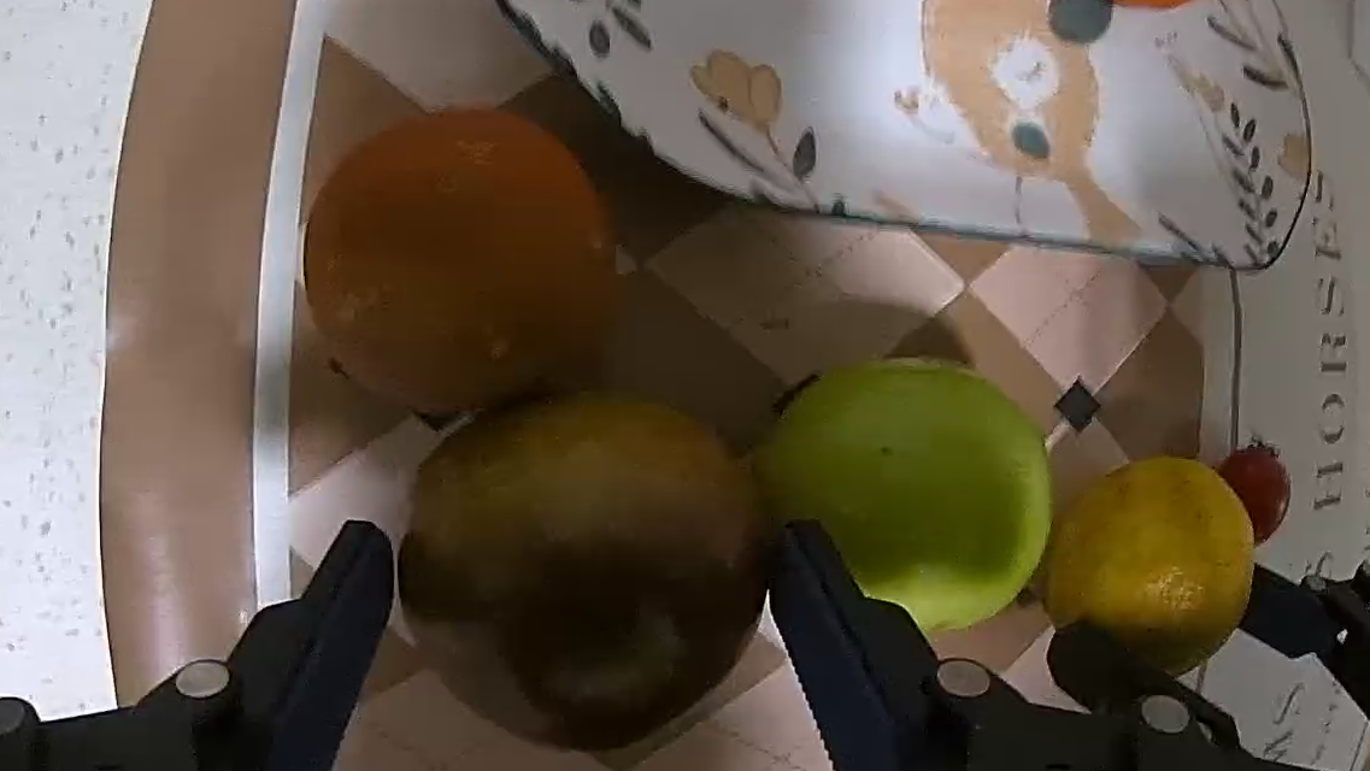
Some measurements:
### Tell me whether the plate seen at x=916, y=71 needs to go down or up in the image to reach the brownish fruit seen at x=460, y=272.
down

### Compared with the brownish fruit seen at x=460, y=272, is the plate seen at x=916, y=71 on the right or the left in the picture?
right

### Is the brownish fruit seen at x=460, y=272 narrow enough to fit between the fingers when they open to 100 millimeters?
yep

